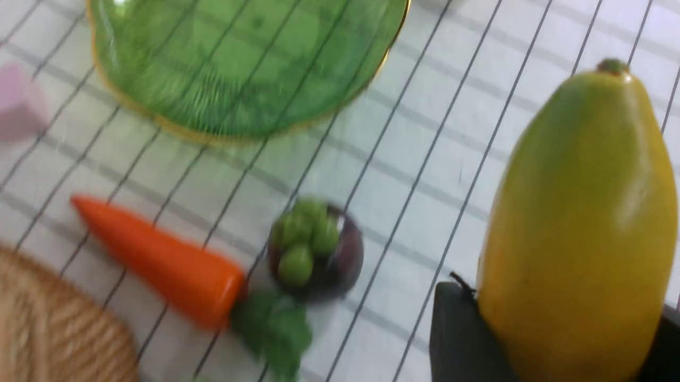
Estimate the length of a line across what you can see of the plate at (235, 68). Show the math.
Physical size ≈ 20.5 cm
Edge pixels: (99, 71), (376, 71)
Size in pixels = 376 - 99 = 277 px
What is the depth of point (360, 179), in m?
0.37
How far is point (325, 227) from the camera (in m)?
0.29
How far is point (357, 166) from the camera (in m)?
0.37
